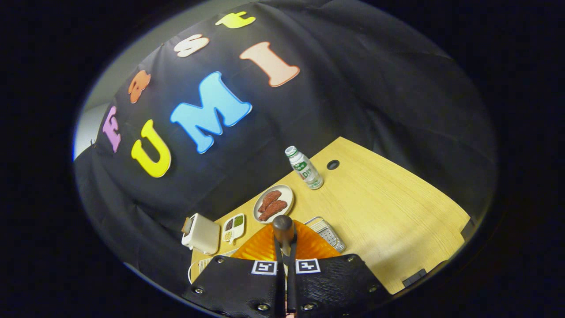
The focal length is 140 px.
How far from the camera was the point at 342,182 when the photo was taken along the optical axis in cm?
43.8

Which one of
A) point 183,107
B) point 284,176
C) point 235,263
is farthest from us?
point 284,176

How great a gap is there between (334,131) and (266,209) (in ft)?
1.748

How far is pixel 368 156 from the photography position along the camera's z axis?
449 millimetres

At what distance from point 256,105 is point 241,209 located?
0.570 meters

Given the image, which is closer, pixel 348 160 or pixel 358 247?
pixel 358 247

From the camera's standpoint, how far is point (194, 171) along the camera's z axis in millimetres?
609

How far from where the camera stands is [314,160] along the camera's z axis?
0.645m

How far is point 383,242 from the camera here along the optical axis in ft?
0.697

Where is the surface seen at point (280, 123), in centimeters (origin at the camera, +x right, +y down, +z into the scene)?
(-2.8, -21.0, 62.3)

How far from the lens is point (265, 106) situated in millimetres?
577

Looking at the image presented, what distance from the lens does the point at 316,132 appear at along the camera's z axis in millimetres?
673

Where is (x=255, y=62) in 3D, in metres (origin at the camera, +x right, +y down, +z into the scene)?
(-0.138, -0.516, 0.470)

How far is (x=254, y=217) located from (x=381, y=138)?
2.445ft

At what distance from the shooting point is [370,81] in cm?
43.6

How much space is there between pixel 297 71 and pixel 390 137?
570 millimetres

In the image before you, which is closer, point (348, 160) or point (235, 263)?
point (235, 263)

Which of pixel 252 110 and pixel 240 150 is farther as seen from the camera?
pixel 240 150

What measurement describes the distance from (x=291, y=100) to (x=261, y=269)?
66.3 centimetres

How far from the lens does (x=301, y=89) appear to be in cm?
57.3

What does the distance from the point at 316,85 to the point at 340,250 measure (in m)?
0.717

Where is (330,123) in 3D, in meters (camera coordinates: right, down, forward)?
(0.219, -0.236, 0.670)

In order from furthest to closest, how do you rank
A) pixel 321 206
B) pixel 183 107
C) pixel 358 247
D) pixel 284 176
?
pixel 284 176 → pixel 183 107 → pixel 321 206 → pixel 358 247
